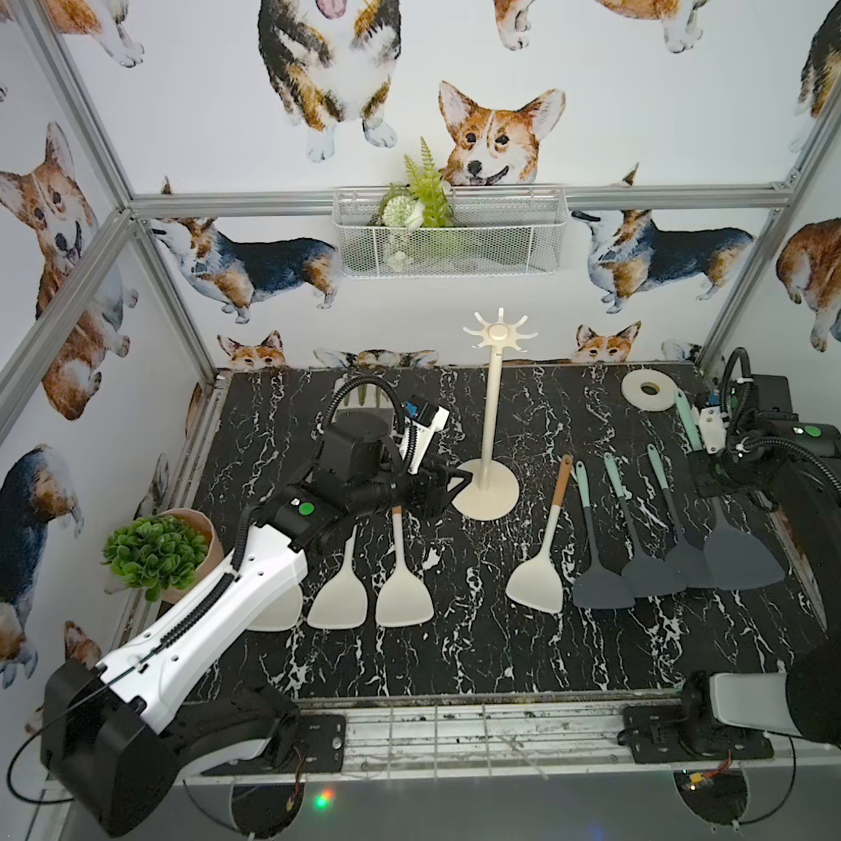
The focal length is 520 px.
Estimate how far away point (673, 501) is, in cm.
101.0
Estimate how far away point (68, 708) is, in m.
0.393
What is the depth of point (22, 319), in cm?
71.9
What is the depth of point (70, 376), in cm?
78.7
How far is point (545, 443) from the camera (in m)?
1.099
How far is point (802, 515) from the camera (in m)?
0.517
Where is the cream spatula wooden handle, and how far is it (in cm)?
(343, 601), 87.0 cm
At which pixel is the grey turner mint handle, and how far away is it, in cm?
(640, 574), 92.2 cm
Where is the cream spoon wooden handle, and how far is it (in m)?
(283, 613), 0.845 m
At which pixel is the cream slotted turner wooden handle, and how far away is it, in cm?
(538, 584), 88.9 cm
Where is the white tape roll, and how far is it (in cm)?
(645, 389), 119.0 cm
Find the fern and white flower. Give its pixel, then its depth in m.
(422, 202), 0.831 m
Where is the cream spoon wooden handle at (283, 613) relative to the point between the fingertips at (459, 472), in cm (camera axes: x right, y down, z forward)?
-27.9, 24.0, 10.7
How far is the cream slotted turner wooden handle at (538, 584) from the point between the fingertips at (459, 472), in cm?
29.2
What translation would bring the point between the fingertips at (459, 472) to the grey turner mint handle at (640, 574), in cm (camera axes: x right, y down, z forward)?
32.7, 20.0, 18.4
